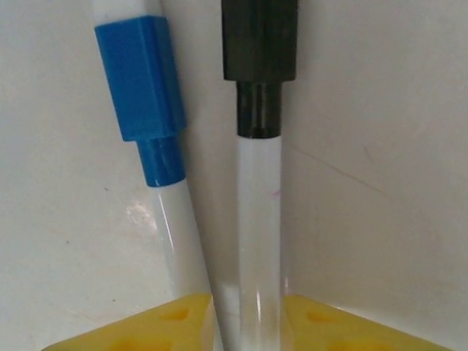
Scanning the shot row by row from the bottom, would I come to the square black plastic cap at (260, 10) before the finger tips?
no
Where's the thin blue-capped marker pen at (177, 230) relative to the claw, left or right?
left
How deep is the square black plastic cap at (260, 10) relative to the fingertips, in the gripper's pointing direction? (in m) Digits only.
0.005
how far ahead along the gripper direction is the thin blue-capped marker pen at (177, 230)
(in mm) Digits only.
9
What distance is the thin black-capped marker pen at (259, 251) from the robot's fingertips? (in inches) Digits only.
0.7
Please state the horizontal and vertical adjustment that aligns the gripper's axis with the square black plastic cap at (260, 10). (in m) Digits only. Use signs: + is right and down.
(0.002, -0.066)
